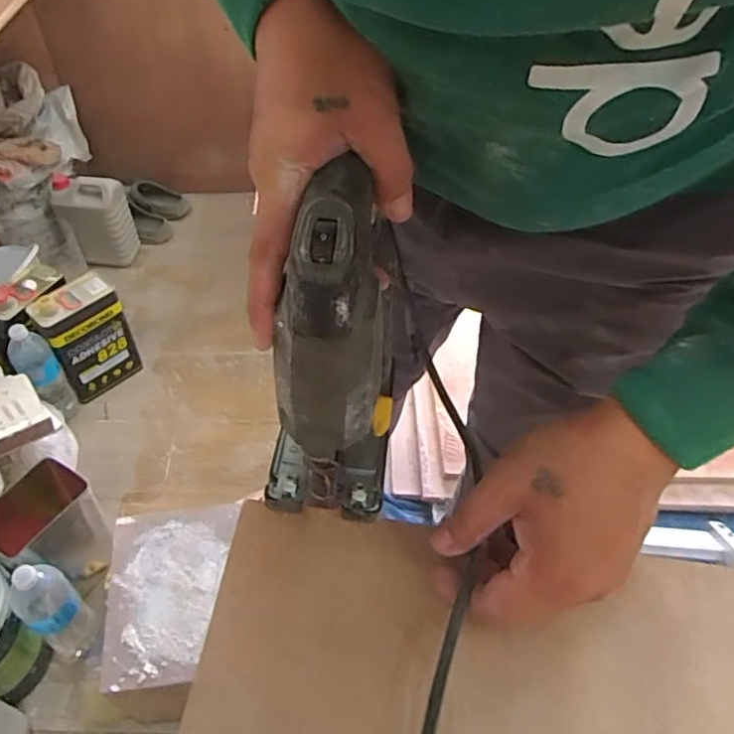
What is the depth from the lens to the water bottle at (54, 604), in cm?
93.8
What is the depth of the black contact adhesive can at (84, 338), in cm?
133.2
